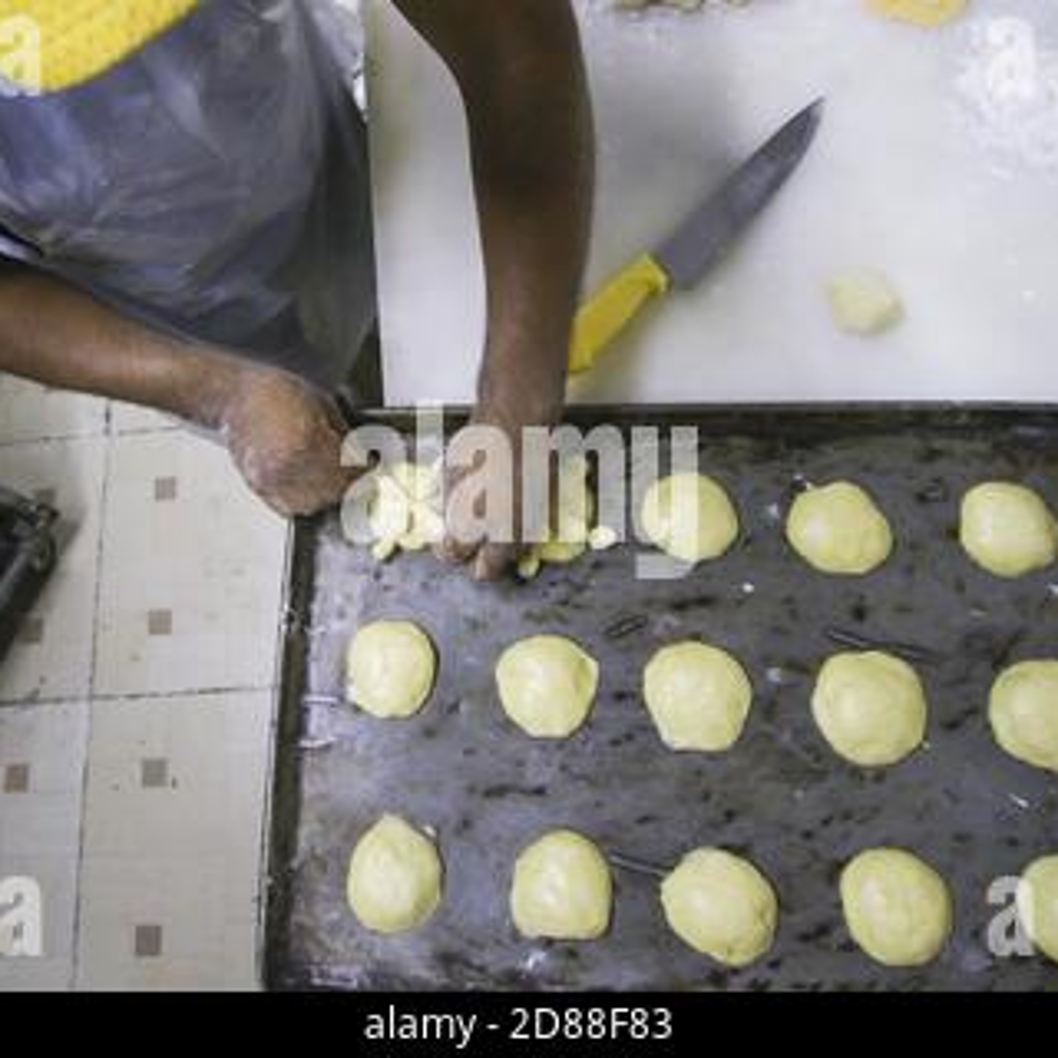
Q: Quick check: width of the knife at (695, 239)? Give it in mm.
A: 39 millimeters
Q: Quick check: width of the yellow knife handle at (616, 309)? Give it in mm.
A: 33 millimeters
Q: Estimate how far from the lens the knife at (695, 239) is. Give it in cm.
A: 113.4 centimeters
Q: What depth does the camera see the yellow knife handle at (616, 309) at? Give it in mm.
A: 1110 millimeters
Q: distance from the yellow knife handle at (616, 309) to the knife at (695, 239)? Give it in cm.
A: 9.1 centimeters
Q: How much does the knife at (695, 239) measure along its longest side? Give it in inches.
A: 11.0 inches
